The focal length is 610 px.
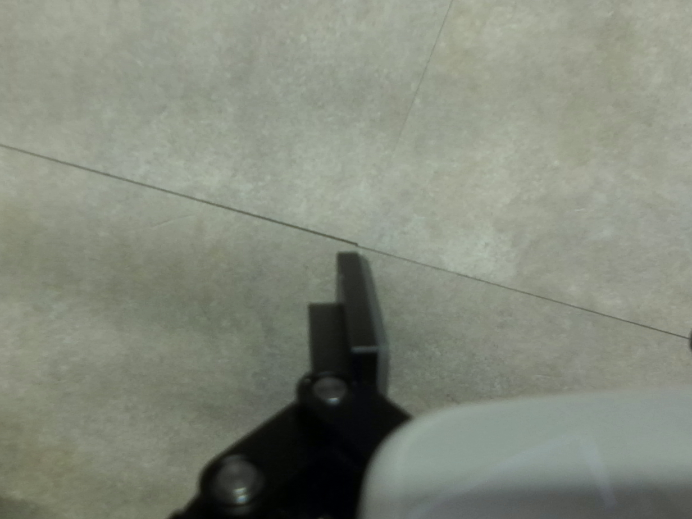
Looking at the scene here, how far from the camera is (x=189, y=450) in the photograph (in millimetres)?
325

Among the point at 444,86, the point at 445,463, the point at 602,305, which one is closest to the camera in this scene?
the point at 445,463

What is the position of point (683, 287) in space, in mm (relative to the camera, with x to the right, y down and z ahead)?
(168, 14, 309)

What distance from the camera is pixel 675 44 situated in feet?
0.833

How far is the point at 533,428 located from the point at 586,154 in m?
0.220

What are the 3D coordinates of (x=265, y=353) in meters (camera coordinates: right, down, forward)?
(-0.040, 0.047, 0.301)

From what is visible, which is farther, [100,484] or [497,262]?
[100,484]

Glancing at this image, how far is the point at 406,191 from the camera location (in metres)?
0.271

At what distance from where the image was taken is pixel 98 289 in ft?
0.906

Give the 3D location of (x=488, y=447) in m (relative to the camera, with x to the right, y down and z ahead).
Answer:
(0.018, 0.024, 0.076)

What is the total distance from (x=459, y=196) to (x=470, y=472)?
0.211 metres

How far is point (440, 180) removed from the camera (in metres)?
0.270

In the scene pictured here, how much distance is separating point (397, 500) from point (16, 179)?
0.238 metres

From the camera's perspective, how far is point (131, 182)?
0.255 metres

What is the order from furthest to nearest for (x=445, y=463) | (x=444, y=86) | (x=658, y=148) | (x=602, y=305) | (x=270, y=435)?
(x=602, y=305) > (x=658, y=148) > (x=444, y=86) > (x=270, y=435) > (x=445, y=463)

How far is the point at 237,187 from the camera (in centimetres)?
26.1

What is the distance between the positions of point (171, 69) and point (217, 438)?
0.192m

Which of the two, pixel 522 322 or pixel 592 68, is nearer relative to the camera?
pixel 592 68

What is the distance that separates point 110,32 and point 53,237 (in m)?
0.093

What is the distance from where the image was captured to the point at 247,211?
0.876 feet

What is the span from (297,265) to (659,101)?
0.172 meters

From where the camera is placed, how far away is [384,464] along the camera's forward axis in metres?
0.077

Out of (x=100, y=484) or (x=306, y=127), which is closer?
(x=306, y=127)
